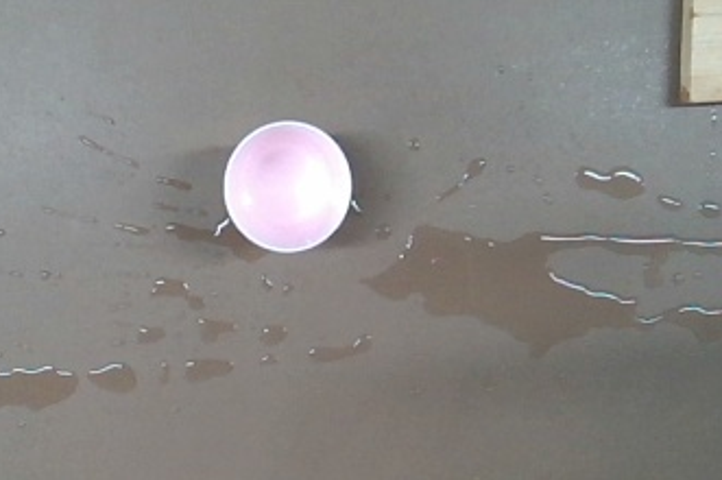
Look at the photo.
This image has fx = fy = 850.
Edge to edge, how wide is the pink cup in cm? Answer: 7.7
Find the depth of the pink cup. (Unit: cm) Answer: 53.4
